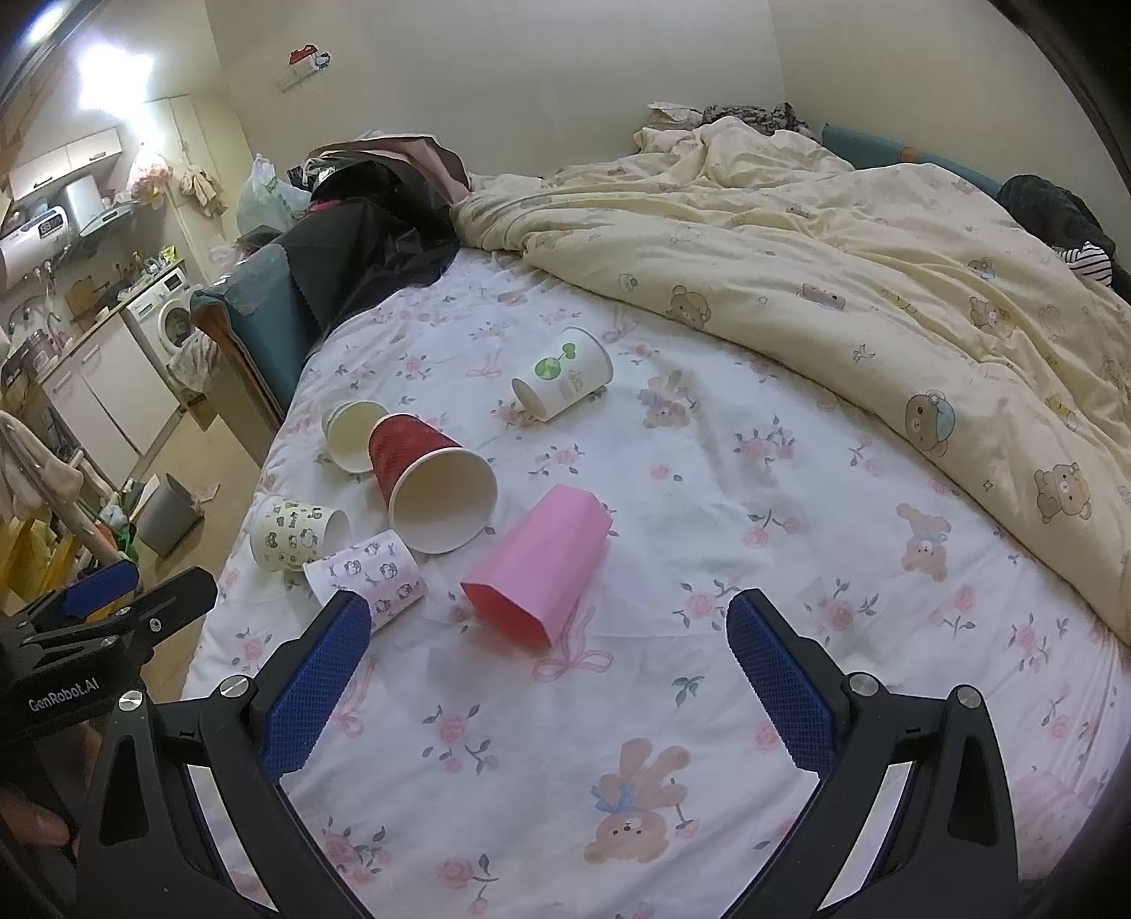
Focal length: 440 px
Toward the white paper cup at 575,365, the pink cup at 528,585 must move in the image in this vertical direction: up.
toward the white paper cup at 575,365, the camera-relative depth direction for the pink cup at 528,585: farther
